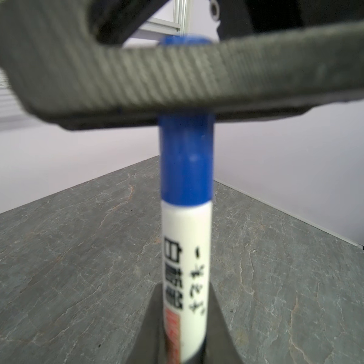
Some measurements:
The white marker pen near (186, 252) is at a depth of 5.1 cm.
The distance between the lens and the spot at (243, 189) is 68.2 cm.
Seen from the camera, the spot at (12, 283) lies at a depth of 32.4 cm.
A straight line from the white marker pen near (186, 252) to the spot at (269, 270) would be 40.5 cm long.
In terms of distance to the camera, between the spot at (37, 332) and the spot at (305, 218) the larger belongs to the spot at (305, 218).
